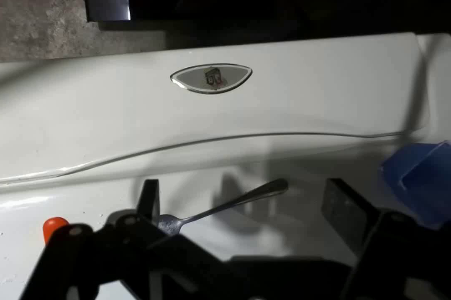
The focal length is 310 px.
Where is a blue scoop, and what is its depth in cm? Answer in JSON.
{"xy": [418, 180], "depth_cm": 35.9}
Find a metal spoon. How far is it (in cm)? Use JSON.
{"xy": [226, 206], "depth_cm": 33.7}
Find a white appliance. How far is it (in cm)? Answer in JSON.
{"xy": [90, 192], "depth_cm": 31.3}
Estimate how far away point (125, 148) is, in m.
0.327
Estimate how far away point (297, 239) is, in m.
0.362
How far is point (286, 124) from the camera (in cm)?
34.8
